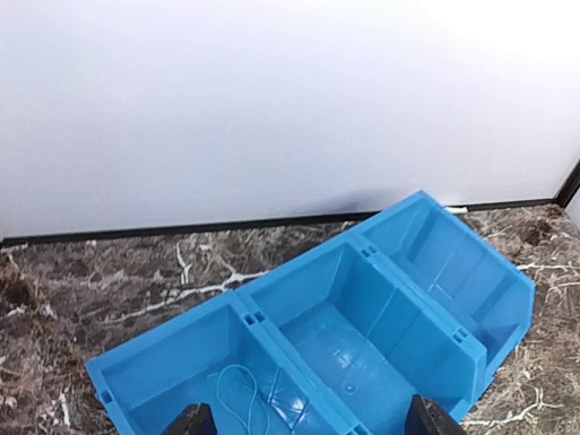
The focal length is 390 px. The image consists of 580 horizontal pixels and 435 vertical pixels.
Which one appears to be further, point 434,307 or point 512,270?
point 512,270

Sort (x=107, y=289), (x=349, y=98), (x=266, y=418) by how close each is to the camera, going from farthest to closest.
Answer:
(x=349, y=98) → (x=107, y=289) → (x=266, y=418)

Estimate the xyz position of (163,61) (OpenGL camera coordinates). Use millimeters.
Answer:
(-145, 176, -401)

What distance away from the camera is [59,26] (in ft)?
1.095

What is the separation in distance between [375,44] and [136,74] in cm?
29.3

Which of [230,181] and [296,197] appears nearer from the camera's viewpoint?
[230,181]

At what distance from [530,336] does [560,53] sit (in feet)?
1.544

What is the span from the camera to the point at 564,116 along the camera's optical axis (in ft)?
2.031

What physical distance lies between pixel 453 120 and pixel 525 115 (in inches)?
6.58

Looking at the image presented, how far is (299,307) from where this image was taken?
1.503 ft

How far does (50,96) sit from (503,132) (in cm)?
70.5

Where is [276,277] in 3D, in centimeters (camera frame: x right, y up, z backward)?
(-1.3, -5.9, -37.9)

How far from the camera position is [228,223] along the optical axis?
23.63 inches

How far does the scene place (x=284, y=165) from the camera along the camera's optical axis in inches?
21.76

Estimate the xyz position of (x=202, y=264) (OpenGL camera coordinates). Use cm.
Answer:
(-11.8, -6.4, -51.4)

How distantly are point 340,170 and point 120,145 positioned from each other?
1.052 ft

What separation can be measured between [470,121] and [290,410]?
0.511m

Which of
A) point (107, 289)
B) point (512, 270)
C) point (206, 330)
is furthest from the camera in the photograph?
point (107, 289)

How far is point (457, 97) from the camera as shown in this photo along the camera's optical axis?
53.4cm

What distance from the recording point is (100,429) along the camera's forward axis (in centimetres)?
33.3

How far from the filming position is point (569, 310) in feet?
1.748

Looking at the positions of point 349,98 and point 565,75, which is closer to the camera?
point 349,98

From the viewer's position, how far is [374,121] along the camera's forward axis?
533 mm
